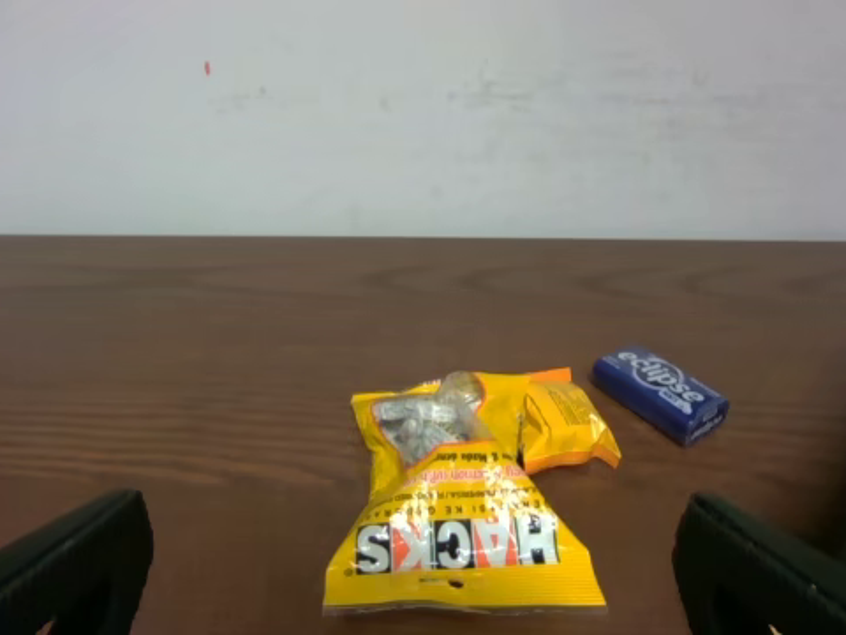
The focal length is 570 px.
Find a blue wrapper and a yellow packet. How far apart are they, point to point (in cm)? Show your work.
Blue wrapper: at (640, 380), depth ≈ 35.9 cm
Yellow packet: at (460, 544), depth ≈ 24.4 cm
Offset across the image ≈ 13.6 cm
Depth offset = 35.9 − 24.4 = 11.5 cm
Straight-line distance = √(offset across the image² + depth offset²) = √(13.6² + 11.5²) = 17.8 cm
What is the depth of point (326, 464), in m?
0.332
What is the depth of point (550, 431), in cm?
31.3
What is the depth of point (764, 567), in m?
0.072
